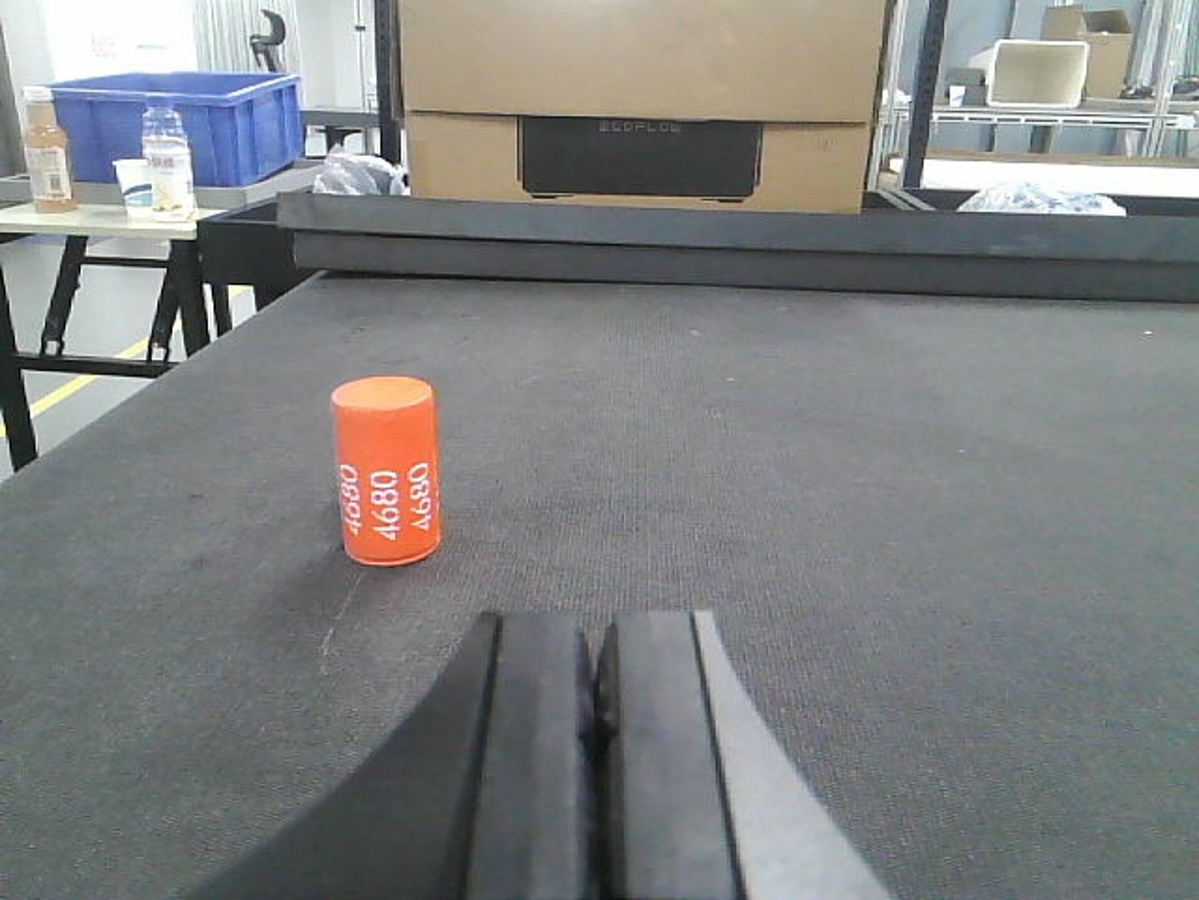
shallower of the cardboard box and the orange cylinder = The orange cylinder.
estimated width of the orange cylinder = 4.6 cm.
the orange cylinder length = 9.0 cm.
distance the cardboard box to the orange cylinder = 61.2 cm.
